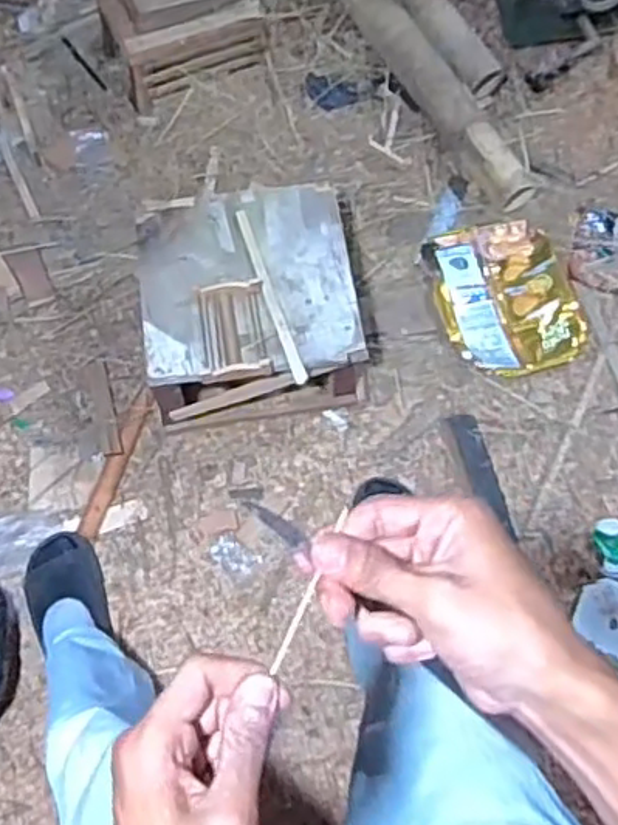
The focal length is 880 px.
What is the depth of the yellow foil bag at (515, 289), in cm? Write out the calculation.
Opposite edges: (481, 224), (530, 373)
Real span ~ 26.5 cm
Span in the image = sqrt((530 - 481)**2 + (373 - 224)**2) = 157 px
Depth = focal length * real span / span in the image = 880 * 26.5 / 157 = 148.5 cm
